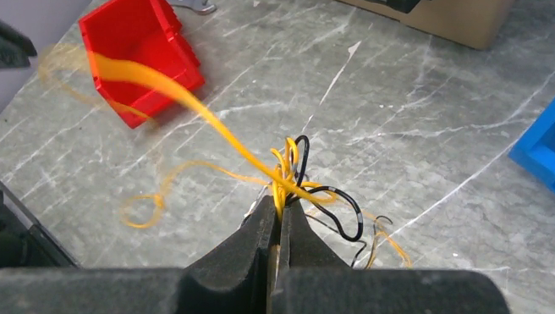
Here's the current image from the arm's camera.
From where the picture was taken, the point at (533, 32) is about 40 centimeters away.
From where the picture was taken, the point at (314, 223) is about 40 centimeters away.
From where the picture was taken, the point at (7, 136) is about 62 centimeters away.
